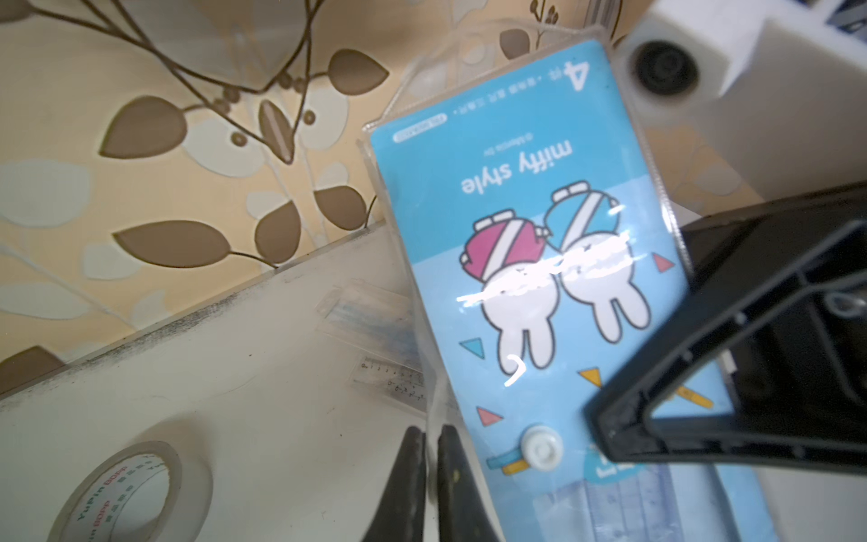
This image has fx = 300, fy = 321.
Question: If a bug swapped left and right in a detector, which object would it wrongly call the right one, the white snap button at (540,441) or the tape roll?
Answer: the tape roll

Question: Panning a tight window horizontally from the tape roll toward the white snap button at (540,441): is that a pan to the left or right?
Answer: right

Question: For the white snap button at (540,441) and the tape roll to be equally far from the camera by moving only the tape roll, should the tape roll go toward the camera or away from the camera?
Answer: toward the camera

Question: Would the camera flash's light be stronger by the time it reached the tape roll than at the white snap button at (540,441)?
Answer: no

